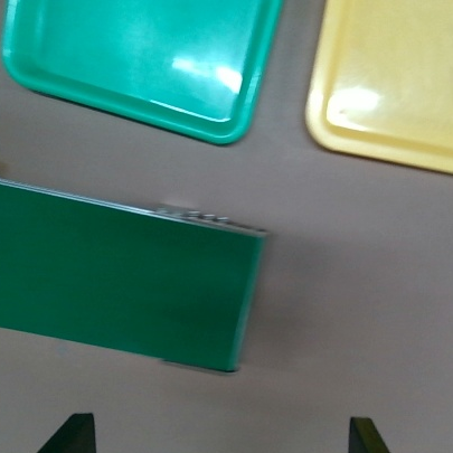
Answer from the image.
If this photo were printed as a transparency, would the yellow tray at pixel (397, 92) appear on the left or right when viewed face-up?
Right.
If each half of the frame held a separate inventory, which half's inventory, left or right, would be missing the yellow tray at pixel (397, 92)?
Left.
